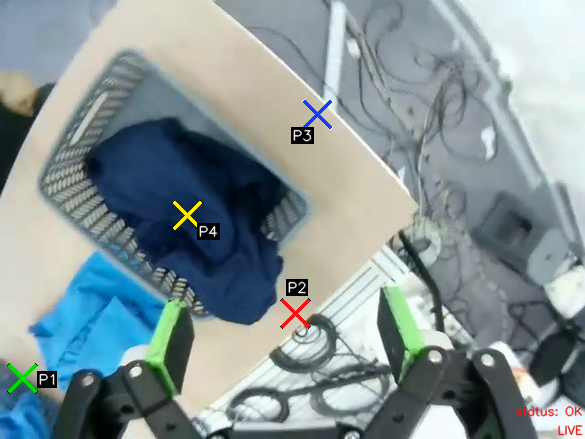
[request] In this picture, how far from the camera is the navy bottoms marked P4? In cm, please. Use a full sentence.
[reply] From where the picture was taken, the navy bottoms marked P4 is about 42.5 centimeters away.
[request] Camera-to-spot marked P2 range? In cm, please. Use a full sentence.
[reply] Measured from the camera, the spot marked P2 is 58.3 centimeters away.
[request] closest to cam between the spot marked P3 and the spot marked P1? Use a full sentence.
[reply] In this photo, of the spot marked P3 and the spot marked P1, the one closer to the camera is the spot marked P3.
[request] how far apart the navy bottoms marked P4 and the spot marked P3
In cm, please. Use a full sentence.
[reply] The distance separating the navy bottoms marked P4 and the spot marked P3 is roughly 23.4 centimeters.
